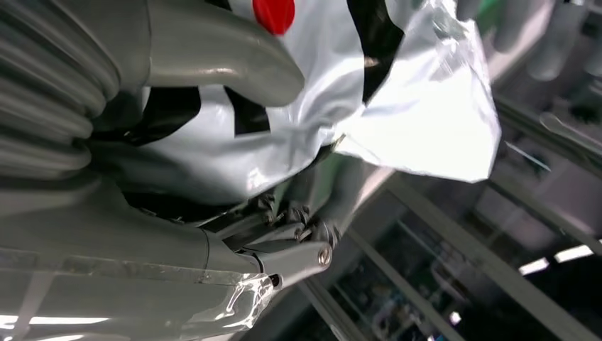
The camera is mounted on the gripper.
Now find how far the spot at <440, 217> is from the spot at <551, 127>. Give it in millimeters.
954
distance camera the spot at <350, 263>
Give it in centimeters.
252.9
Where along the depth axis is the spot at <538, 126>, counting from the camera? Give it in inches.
84.7
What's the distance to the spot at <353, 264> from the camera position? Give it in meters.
2.524
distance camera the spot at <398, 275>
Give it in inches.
90.3
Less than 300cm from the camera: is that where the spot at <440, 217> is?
yes
